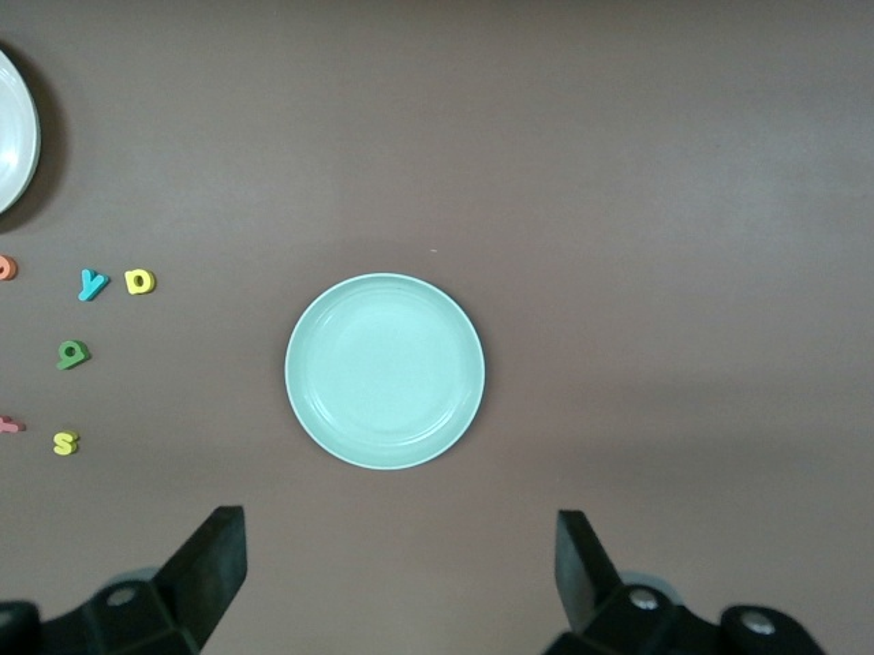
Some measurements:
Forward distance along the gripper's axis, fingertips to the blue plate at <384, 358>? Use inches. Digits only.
14.9
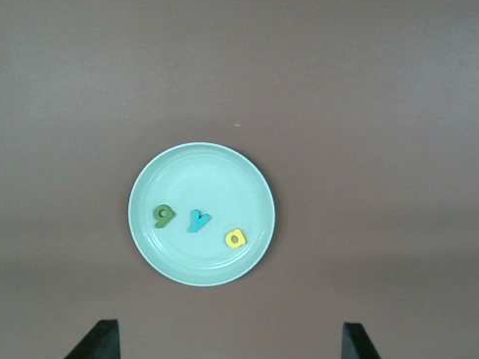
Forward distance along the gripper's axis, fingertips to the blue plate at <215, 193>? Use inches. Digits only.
14.4
